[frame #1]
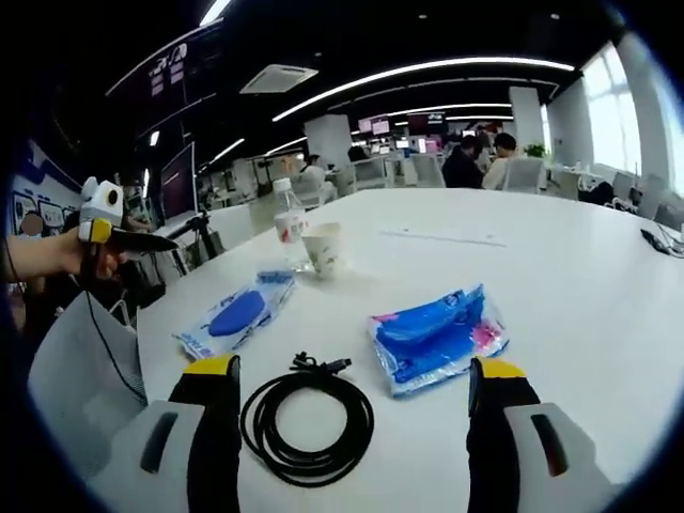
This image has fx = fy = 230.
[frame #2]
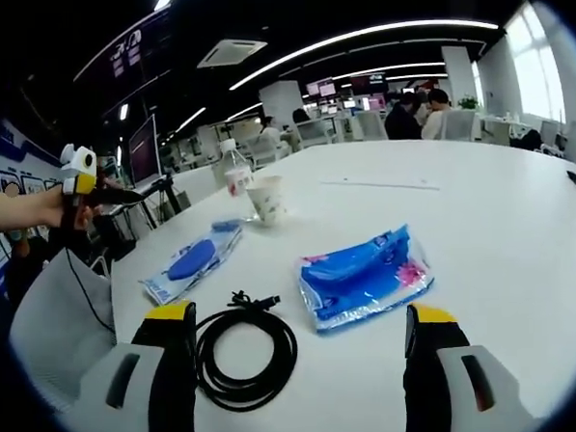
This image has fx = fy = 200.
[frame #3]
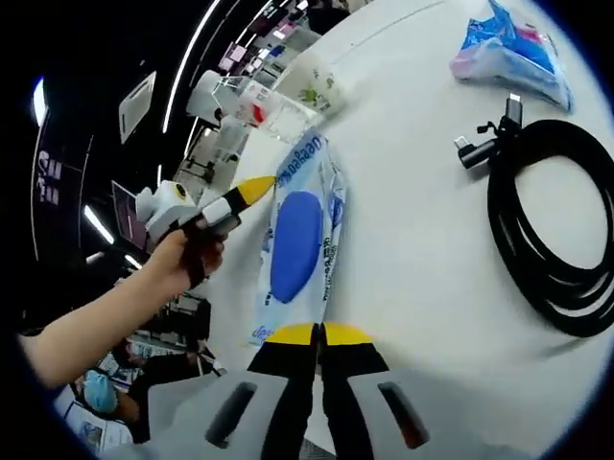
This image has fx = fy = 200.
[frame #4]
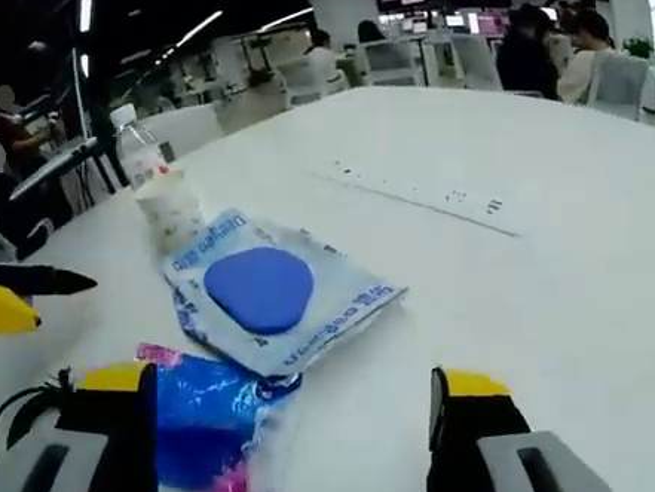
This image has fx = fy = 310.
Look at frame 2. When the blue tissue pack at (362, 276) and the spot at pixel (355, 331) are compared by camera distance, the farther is the blue tissue pack at (362, 276).
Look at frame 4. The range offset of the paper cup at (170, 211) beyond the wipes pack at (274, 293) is 0.06 meters.
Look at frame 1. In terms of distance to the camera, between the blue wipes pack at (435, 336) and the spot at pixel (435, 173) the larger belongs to the spot at pixel (435, 173).
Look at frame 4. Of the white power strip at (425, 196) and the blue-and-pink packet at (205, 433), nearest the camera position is the blue-and-pink packet.
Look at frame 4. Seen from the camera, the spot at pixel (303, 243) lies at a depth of 0.27 meters.
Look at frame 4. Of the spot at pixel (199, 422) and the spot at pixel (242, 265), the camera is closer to the spot at pixel (199, 422).
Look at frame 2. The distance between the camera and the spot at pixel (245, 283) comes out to 0.26 meters.
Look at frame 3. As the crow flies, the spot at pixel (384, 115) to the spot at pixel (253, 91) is 0.17 meters.
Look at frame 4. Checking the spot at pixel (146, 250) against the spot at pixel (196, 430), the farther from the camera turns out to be the spot at pixel (146, 250).
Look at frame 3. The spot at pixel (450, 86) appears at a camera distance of 0.10 meters.
